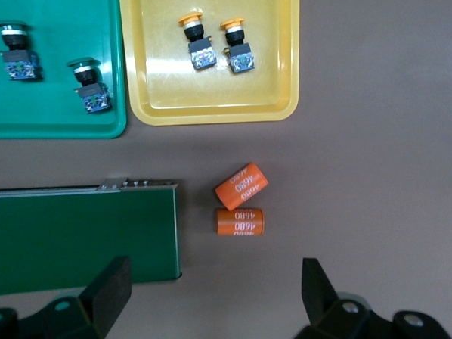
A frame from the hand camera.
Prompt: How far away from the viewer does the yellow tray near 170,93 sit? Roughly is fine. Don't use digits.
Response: forty-seven centimetres

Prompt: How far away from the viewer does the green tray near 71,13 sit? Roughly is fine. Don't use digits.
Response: forty-three centimetres

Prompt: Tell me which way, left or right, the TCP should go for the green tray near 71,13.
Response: left

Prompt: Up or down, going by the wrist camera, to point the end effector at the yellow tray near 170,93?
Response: up

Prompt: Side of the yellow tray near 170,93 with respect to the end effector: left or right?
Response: left

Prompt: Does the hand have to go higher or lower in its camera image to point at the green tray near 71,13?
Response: up

